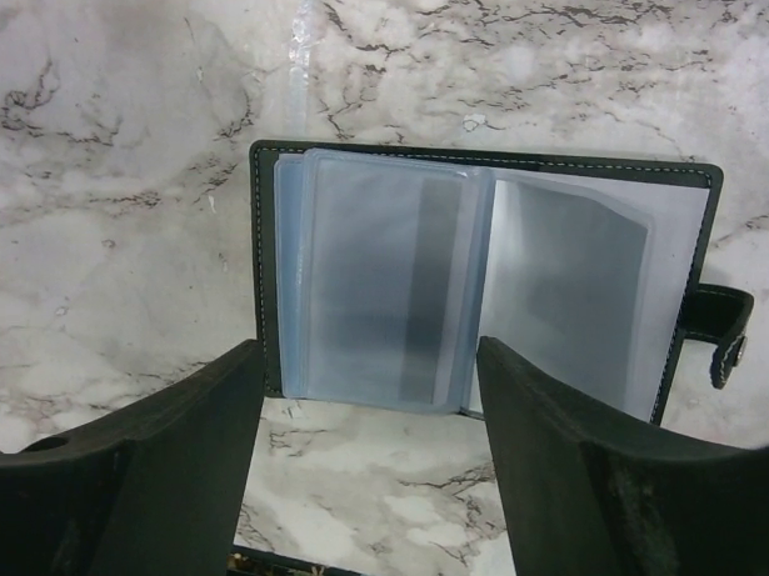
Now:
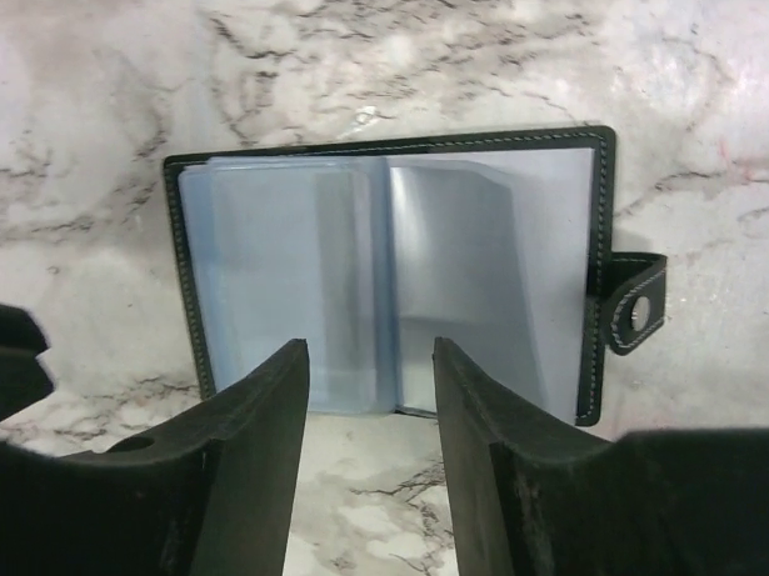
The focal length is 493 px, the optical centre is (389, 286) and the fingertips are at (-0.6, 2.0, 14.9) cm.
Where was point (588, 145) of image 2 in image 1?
[701, 184]
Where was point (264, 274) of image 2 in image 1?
[351, 271]
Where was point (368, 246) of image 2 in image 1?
[465, 256]
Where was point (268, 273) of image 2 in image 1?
[355, 271]
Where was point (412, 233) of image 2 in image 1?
[509, 247]
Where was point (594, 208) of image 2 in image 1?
[692, 242]
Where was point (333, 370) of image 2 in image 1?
[410, 368]
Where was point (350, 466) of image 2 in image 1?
[403, 459]
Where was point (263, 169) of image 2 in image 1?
[367, 166]
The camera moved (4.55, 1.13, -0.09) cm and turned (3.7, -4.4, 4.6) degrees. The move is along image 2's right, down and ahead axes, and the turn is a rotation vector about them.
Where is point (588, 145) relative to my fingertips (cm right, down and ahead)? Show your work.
Match in image 1: (701, 184)
Lens distortion: small
With the camera's turn undone = (701, 184) rotated by (-3.7, 4.4, -4.6) degrees = (744, 185)
Shift in x = 744 − 588 = 156 px
Pixels from centre = 744 − 389 = 355 px
Depth = (focal length × move right − pixels from centre × move ahead) ÷ shift = (493 × 4.55 − 355 × (-0.09)) ÷ 156 = (2243.15 − (-31.95)) ÷ 156 = 2275.1 ÷ 156 = 14.6 cm
Right of the camera = (x − centre x) × depth ÷ focal length = (588 − 389) × 14.6 ÷ 493 = 5.9 cm
Down from the camera = (y − centre y) × depth ÷ focal length = (145 − 286) × 14.6 ÷ 493 = -4.2 cm
Offset = (right, down, depth) − fingertips = (5.9, -4.2, 14.6) − (-0.6, 2.0, 14.9) = (6.5, -6.2, -0.3) cm
Would the fingertips close on that exact spot? no
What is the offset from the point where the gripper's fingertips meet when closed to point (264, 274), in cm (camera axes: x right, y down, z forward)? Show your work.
Match in image 1: (351, 271)
Lens distortion: small
With the camera's turn undone = (351, 271) rotated by (-3.7, 4.4, -4.6) degrees = (389, 304)
Shift in x = 389 − 264 = 125 px
Pixels from centre = 389 − 389 = 0 px
Depth = (focal length × move right − pixels from centre × move ahead) ÷ shift = (493 × 4.55 − 0 × (-0.09)) ÷ 125 = (2243.15 − 0) ÷ 125 = 2243.15 ÷ 125 = 17.9 cm
Right of the camera = (x − centre x) × depth ÷ focal length = (264 − 389) × 17.9 ÷ 493 = -4.5 cm
Down from the camera = (y − centre y) × depth ÷ focal length = (274 − 286) × 17.9 ÷ 493 = -0.4 cm
Offset = (right, down, depth) − fingertips = (-4.5, -0.4, 17.9) − (-0.6, 2.0, 14.9) = (-3.9, -2.4, 3.0) cm
Would the fingertips close on that exact spot? no
